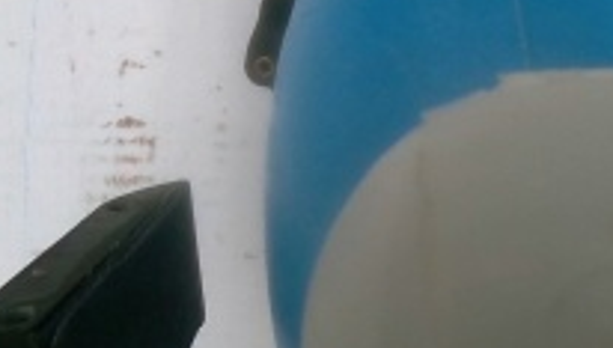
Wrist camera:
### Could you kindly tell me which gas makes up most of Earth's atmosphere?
Nitrogen makes up most of Earth's atmosphere.

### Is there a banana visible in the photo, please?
No, there isn't.

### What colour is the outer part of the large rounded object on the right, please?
Blue

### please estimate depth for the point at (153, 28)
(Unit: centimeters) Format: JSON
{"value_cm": 39.4}

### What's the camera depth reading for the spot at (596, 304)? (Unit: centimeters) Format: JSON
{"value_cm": 5.4}

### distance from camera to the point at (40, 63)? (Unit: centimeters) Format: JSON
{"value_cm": 40.7}

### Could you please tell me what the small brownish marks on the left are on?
The brownish marks are on the pale background surface.

